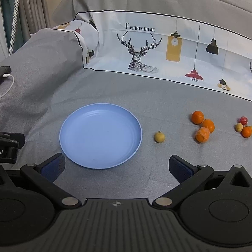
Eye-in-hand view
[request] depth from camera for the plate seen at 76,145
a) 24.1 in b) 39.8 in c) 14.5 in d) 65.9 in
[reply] c
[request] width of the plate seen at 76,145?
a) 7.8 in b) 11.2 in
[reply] a
